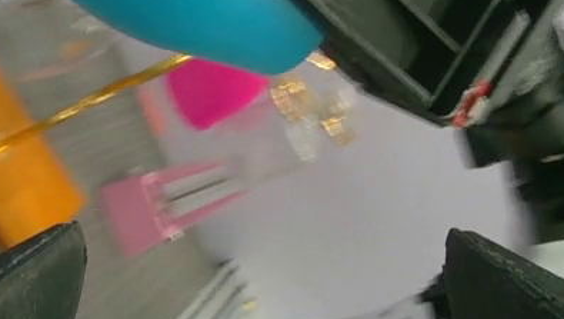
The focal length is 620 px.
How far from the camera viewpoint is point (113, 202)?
0.743 meters

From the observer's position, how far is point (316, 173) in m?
0.915

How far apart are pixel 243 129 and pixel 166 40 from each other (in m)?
0.517

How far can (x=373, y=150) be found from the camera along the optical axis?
2.884 feet

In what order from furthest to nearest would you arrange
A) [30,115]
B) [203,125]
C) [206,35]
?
1. [30,115]
2. [203,125]
3. [206,35]

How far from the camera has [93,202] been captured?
73.3 centimetres

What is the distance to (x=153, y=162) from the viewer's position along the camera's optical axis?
0.884m

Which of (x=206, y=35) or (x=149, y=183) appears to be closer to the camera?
(x=206, y=35)

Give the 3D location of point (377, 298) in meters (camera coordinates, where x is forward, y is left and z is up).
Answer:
(0.934, -0.144, -0.209)

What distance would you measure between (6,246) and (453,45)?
49.1cm

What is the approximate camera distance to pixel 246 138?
2.383ft

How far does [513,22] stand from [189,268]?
70.9cm

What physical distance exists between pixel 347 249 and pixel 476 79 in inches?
28.33

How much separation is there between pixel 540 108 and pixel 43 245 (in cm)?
24.4

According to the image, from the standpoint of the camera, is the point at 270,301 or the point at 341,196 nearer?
the point at 341,196

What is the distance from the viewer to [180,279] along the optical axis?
0.843 meters

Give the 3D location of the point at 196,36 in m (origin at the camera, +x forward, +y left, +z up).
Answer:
(0.203, 0.028, 0.041)

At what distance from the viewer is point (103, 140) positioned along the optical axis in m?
0.793

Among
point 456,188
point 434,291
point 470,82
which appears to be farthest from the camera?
point 456,188

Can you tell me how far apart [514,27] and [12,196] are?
512mm

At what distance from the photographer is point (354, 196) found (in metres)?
0.905

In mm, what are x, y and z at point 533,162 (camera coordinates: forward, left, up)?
(336, -136, -2)

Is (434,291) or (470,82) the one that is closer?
(470,82)
